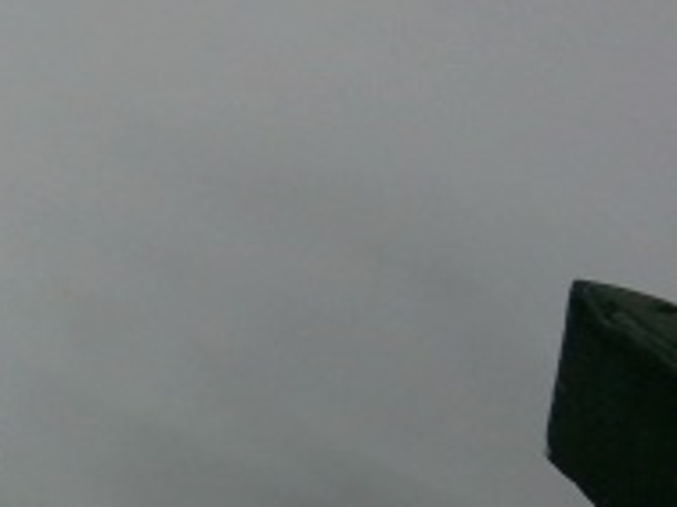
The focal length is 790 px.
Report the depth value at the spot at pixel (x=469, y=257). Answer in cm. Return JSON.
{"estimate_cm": 16.3}

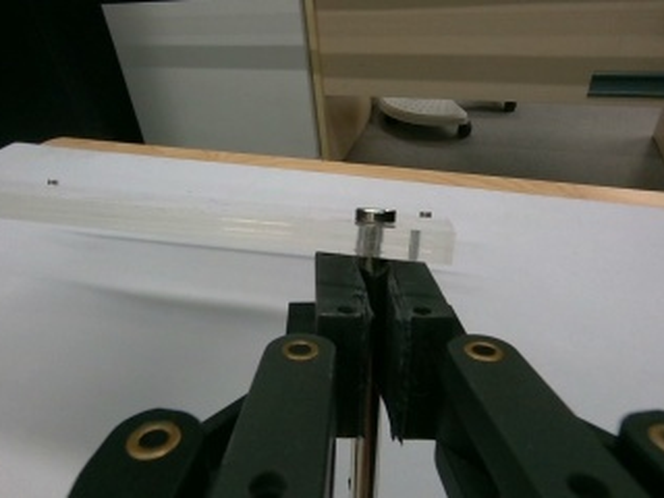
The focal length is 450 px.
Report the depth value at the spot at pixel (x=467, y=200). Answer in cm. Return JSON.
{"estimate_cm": 39.3}

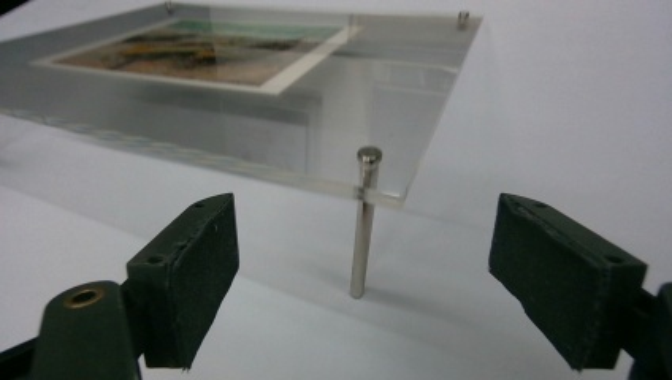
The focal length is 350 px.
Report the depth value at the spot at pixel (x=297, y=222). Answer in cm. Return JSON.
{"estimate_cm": 17.5}

